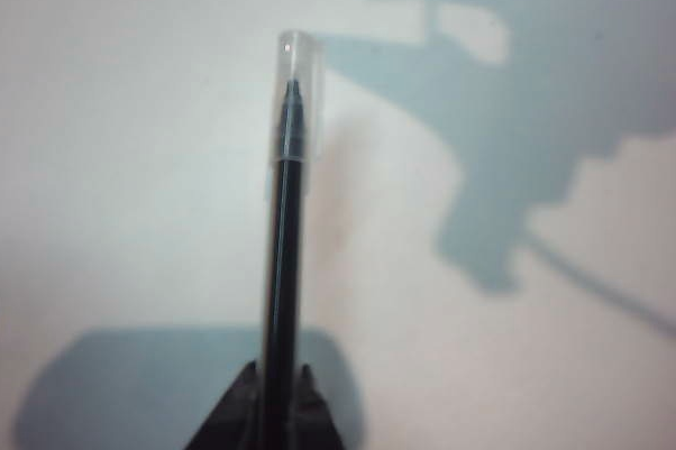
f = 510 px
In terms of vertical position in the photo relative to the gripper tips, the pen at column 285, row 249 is further up.
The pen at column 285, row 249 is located 3 cm from the end effector's fingertips.
